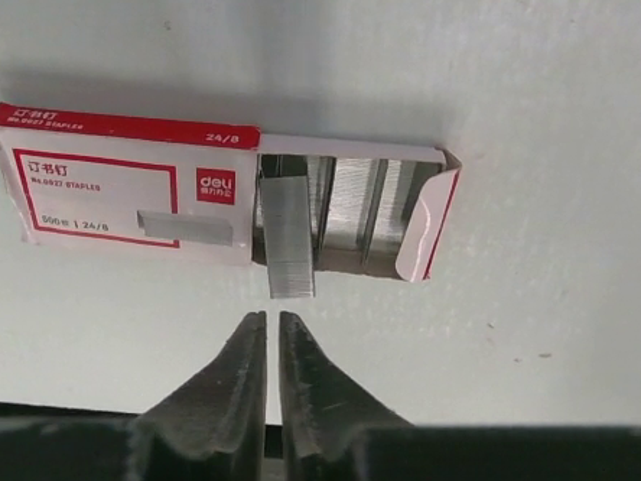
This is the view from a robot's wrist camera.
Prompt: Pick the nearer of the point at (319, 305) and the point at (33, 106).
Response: the point at (33, 106)

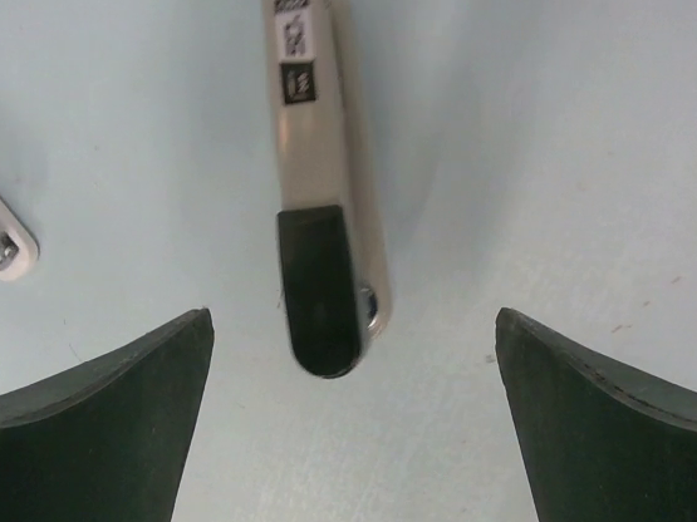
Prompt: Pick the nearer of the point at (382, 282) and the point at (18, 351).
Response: the point at (382, 282)

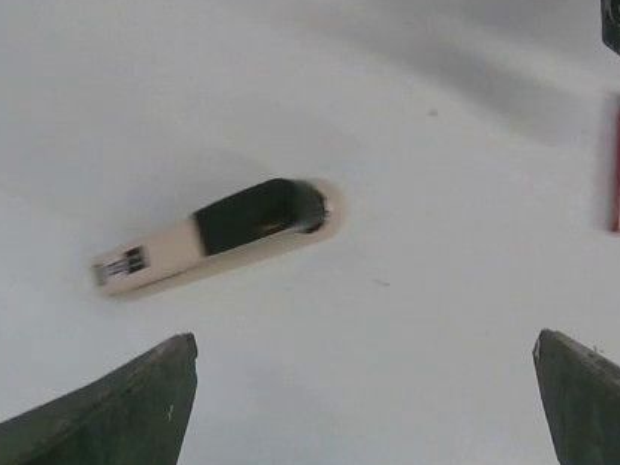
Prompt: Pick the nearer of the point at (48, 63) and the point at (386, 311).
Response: the point at (386, 311)

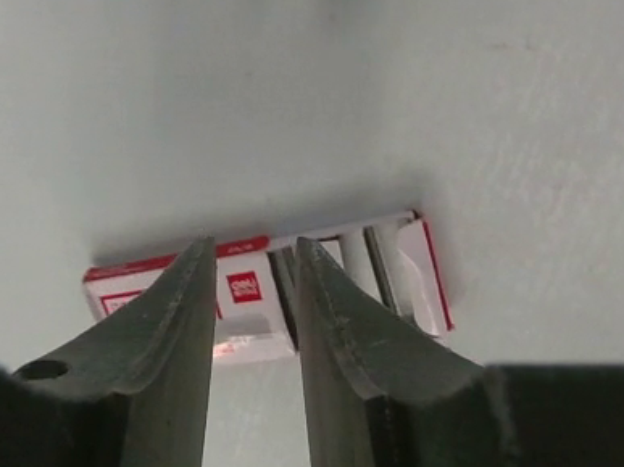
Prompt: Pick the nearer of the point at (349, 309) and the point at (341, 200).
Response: the point at (349, 309)

